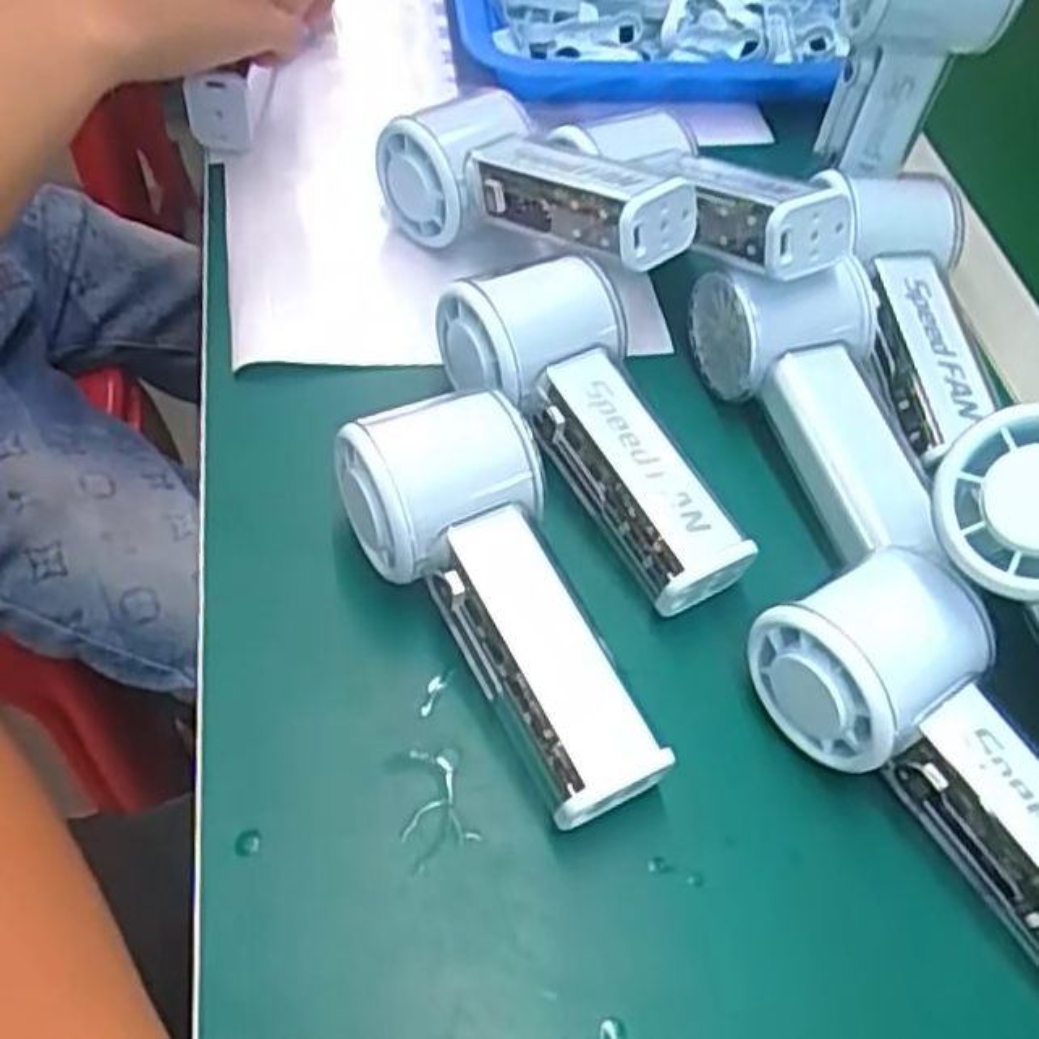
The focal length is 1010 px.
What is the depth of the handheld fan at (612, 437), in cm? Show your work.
Endpoints: (496, 275), (682, 613)
Physical span ≈ 14.4 cm
Span in pixels = √((682 - 496)² + (613 - 275)²) = 386 px
Distance from the camera = focal length × physical span / span in pixels = 1010 × 14.4 / 386 = 37.7 cm
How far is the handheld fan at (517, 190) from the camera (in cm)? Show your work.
Endpoints: (375, 162), (695, 193)
Physical span ≈ 14.1 cm
Span in pixels = √((695 - 375)² + (193 - 162)²) = 321 px
Distance from the camera = focal length × physical span / span in pixels = 1010 × 14.1 / 321 = 44.4 cm
